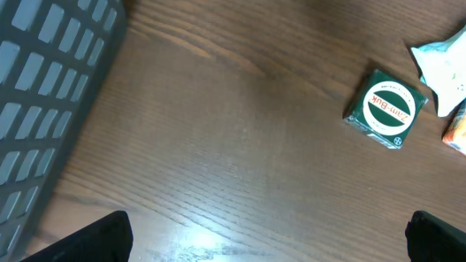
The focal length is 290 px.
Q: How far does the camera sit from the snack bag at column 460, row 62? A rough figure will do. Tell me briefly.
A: Roughly 12 inches.
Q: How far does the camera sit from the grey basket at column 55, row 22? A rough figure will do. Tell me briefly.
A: Roughly 8 inches.
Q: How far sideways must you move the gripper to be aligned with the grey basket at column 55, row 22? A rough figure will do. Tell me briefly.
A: Looks like 6 inches left.
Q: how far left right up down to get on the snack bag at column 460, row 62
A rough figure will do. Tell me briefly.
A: About 8 inches right and 0 inches up.
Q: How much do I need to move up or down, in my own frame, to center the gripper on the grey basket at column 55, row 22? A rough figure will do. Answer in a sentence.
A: You need 2 inches up.
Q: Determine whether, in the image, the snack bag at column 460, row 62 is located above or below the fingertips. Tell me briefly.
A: The snack bag at column 460, row 62 appears above the fingertips in the image.
